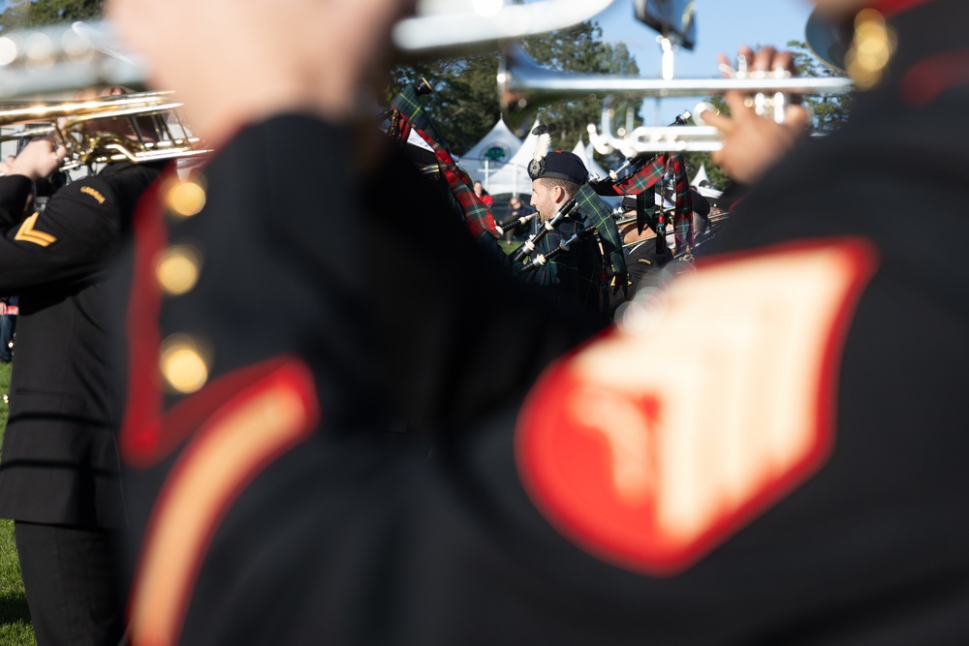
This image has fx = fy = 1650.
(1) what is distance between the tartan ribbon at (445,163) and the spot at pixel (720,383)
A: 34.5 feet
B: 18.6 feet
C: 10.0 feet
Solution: C
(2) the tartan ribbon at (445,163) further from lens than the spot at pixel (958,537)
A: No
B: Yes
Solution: B
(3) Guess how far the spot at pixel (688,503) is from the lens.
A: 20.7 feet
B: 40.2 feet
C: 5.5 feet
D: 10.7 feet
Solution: C
